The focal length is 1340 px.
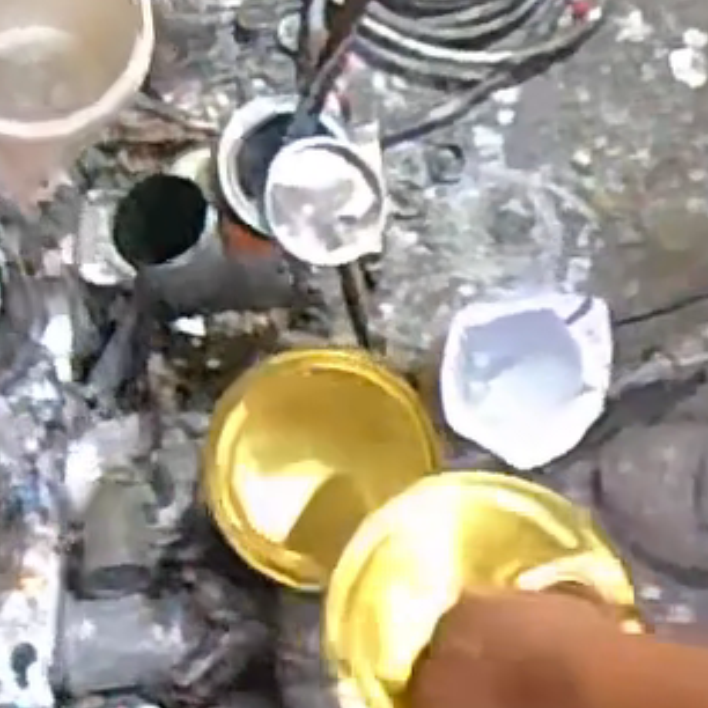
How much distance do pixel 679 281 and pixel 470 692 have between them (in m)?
0.697

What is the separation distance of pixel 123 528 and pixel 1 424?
1.849ft

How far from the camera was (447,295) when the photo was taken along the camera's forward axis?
1.195 meters

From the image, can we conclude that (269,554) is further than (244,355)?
No

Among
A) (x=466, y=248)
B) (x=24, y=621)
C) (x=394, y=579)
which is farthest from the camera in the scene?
(x=466, y=248)

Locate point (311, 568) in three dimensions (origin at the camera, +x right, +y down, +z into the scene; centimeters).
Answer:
(-3.0, 14.7, 93.5)

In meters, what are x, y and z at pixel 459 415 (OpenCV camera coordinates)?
(0.073, 0.042, 0.958)

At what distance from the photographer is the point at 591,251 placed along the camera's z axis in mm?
1204

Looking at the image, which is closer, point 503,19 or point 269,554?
point 269,554

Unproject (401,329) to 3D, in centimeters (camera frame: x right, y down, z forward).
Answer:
(4.1, -2.2, 118.6)

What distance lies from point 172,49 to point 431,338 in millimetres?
343

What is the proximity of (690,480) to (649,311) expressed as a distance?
0.158m

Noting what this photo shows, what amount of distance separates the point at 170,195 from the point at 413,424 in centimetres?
25.8

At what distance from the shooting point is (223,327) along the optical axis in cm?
106.8

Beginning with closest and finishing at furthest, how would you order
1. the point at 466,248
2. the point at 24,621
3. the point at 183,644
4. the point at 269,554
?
1. the point at 24,621
2. the point at 269,554
3. the point at 183,644
4. the point at 466,248

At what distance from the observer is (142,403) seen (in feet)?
3.530

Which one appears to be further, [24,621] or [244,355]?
[244,355]

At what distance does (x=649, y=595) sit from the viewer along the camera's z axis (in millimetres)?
1173

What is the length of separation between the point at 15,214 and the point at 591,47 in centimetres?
76.3

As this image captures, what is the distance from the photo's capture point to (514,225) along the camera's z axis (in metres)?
1.203

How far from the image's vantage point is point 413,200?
1.196 meters

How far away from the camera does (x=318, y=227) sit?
103.4 cm

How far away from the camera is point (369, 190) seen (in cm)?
105.5
